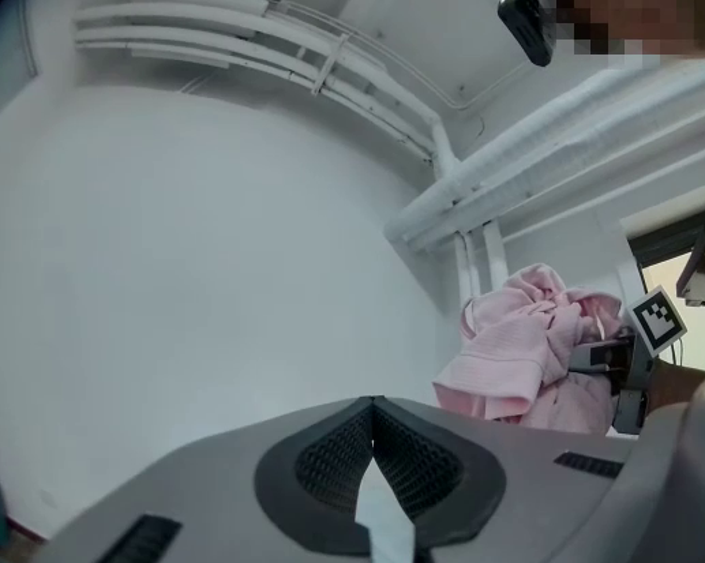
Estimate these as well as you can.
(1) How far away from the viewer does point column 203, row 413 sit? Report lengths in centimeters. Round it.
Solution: Point column 203, row 413 sits about 53 centimeters away.
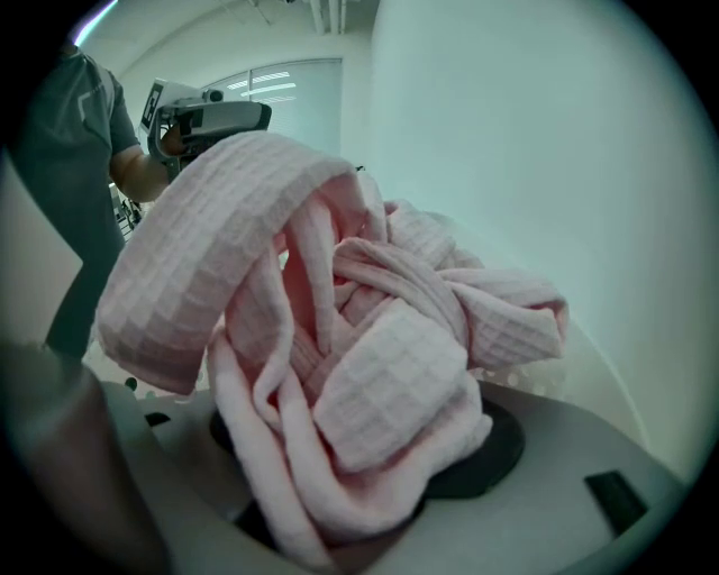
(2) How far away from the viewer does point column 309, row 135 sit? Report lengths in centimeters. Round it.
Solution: Point column 309, row 135 sits about 140 centimeters away.
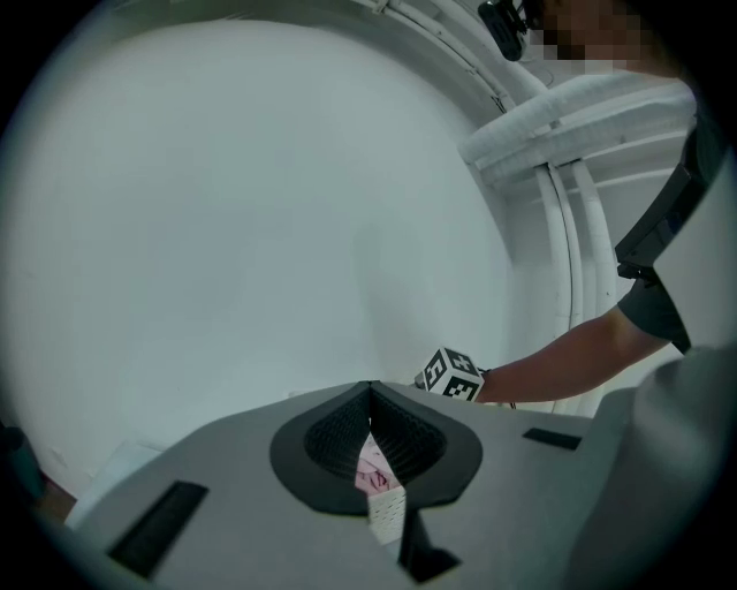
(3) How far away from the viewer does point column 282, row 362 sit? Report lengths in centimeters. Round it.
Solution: Point column 282, row 362 sits about 29 centimeters away.
